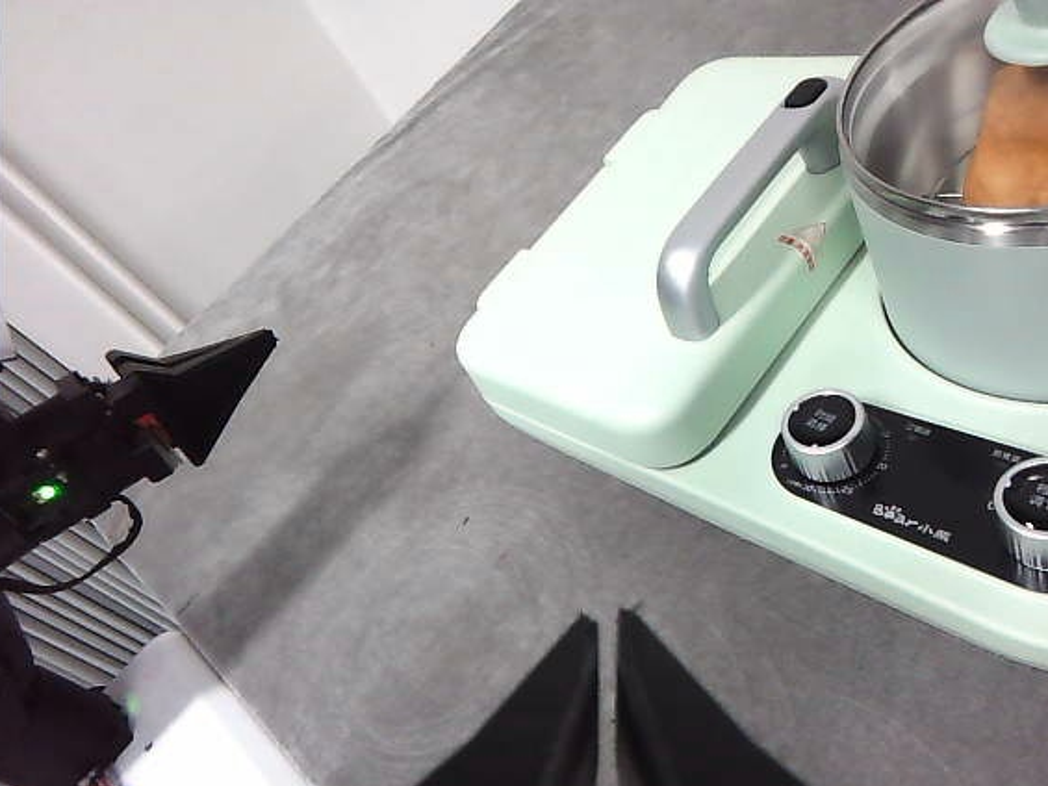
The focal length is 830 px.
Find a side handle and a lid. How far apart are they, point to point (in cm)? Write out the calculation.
Side handle: pixel (800, 125), depth ≈ 36.3 cm
Lid: pixel (570, 351), depth ≈ 40.2 cm
Offset across the image ≈ 13.7 cm
Depth offset = 40.2 − 36.3 = 3.9 cm
Straight-line distance = √(offset across the image² + depth offset²) = √(13.7² + 3.9²) = 14.2 cm
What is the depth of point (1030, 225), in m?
0.255
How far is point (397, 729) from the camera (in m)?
0.422
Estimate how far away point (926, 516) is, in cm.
30.7
